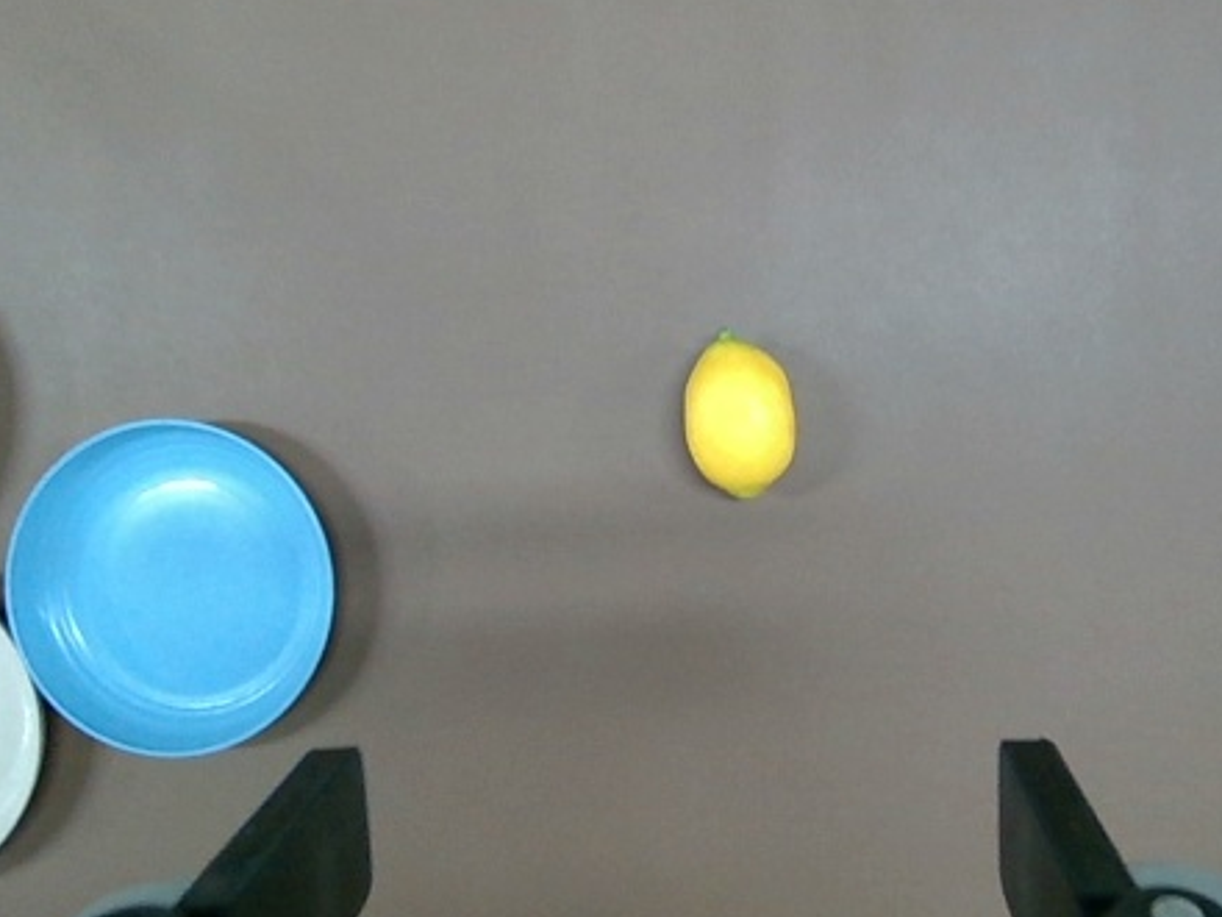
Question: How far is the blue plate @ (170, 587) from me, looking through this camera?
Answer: About 64.1 cm

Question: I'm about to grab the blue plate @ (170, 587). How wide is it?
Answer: About 19.3 cm

